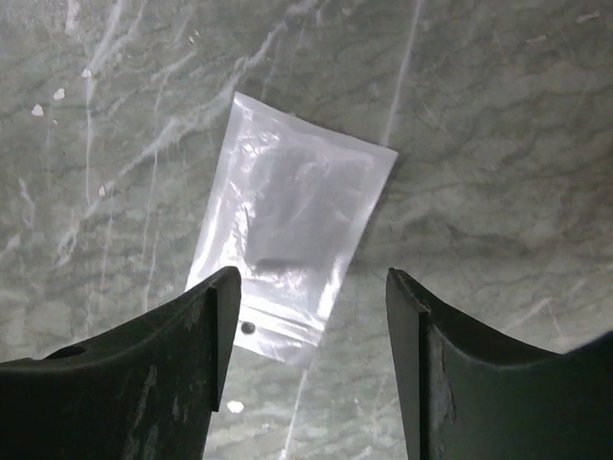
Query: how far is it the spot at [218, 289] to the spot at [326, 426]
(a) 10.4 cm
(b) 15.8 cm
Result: (a)
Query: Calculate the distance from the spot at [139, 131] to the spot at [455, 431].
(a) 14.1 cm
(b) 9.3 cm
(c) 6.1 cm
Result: (a)
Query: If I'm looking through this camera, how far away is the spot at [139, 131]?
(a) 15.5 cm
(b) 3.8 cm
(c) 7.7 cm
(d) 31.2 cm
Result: (a)
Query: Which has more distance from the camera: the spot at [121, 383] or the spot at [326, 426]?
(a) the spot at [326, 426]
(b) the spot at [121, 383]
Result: (a)
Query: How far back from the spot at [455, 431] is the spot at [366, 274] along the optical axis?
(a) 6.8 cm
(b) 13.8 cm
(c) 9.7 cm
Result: (c)
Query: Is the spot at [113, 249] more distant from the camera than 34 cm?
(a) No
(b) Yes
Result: (a)
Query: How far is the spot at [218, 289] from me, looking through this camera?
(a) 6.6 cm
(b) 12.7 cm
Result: (b)
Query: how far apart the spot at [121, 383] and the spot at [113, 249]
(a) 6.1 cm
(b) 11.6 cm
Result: (b)
